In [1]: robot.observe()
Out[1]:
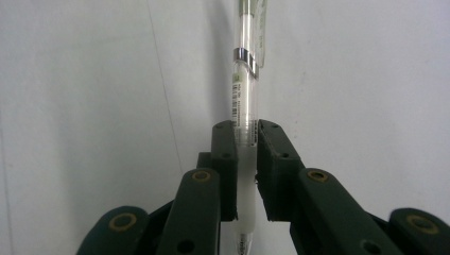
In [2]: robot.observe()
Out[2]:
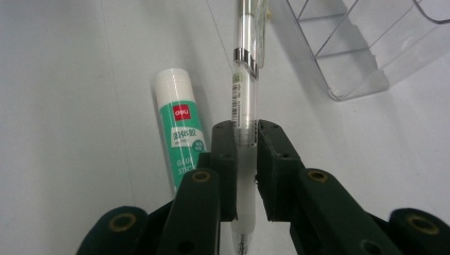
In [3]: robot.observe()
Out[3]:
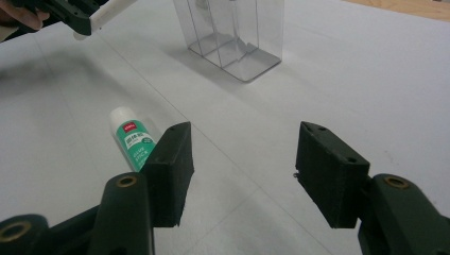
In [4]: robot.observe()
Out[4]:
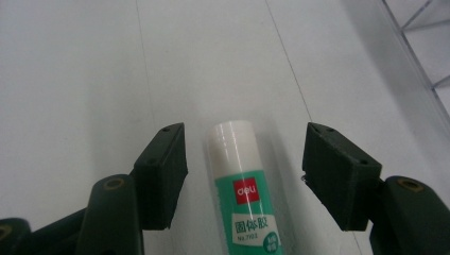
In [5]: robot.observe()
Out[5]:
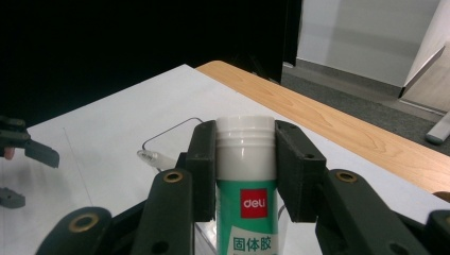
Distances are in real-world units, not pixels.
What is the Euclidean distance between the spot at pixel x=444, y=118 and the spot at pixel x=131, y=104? 157.6 cm.
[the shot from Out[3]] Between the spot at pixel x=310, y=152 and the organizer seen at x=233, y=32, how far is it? 15.3 cm.
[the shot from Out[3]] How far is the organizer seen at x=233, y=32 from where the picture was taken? 20.7 cm.
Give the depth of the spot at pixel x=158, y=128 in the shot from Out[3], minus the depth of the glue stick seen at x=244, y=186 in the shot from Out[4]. 12.1 cm.
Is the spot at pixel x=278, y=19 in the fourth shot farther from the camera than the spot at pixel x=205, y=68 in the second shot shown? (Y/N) N.
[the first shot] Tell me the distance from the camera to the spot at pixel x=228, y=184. 7.3 cm.
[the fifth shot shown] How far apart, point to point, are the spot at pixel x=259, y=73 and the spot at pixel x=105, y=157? 124.1 cm.
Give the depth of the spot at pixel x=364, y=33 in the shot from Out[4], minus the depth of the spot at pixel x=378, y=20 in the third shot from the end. -13.9 cm.
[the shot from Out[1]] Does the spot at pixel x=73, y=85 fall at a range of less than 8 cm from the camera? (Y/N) N.
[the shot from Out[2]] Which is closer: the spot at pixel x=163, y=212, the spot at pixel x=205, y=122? The spot at pixel x=163, y=212.
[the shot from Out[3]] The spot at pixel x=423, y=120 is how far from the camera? 18.4 cm.
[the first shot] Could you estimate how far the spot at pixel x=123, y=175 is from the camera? 13.1 cm.
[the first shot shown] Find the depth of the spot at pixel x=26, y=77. 13.4 cm.
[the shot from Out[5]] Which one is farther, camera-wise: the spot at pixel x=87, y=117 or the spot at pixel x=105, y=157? The spot at pixel x=87, y=117.
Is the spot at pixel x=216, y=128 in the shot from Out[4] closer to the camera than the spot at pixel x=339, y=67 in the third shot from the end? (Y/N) Y.
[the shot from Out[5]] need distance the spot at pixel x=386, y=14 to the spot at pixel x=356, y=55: 27.6 cm.
